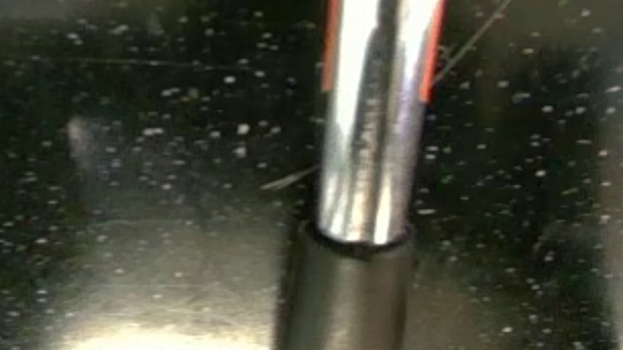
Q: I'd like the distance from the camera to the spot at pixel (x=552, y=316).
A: From the lens, the spot at pixel (x=552, y=316) is about 8.6cm away.
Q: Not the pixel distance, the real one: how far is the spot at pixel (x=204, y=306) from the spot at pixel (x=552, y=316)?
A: The 3D distance between the spot at pixel (x=204, y=306) and the spot at pixel (x=552, y=316) comes to 4.4cm.
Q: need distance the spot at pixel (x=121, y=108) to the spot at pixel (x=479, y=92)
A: The distance from the spot at pixel (x=121, y=108) to the spot at pixel (x=479, y=92) is 3.9cm.
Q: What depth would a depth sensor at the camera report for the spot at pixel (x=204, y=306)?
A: The depth of the spot at pixel (x=204, y=306) is 8.3cm.
